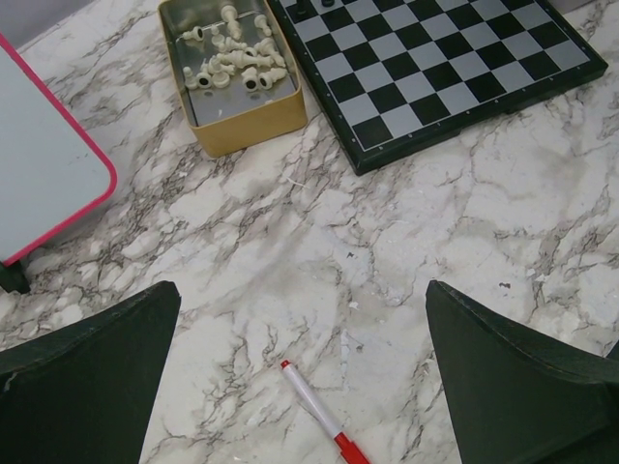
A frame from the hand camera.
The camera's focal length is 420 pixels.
Estimate depth: the gold tin at x=246, y=130.
Options: 28 cm | 42 cm
42 cm

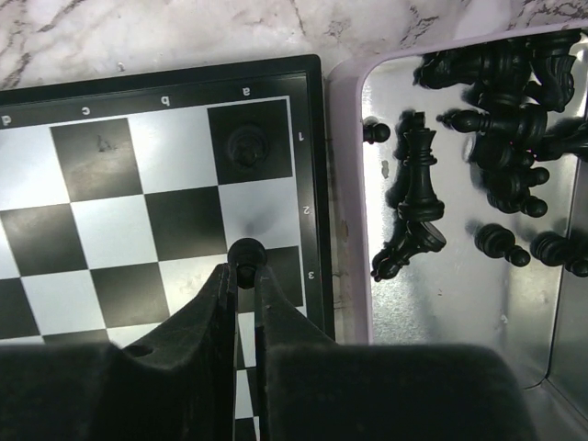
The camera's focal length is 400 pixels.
Estimate depth: the point at x=384, y=23.
Options: 17 cm | 35 cm | 73 cm
17 cm

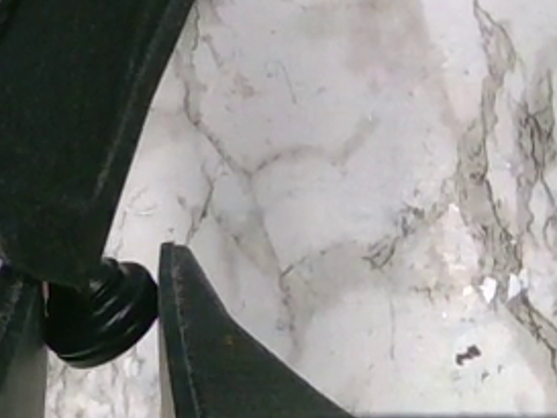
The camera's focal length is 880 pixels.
Estimate depth: the point at x=294, y=217.
Options: 19 cm | 10 cm | 65 cm | 35 cm
35 cm

